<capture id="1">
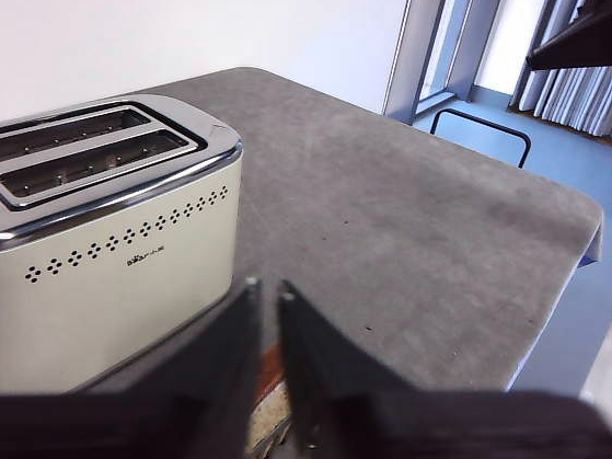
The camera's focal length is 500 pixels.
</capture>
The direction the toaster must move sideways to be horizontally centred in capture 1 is right.
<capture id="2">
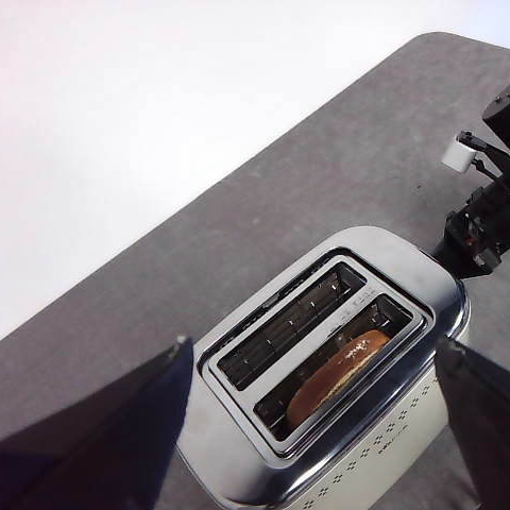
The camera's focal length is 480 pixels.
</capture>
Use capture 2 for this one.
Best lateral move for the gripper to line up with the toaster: right.
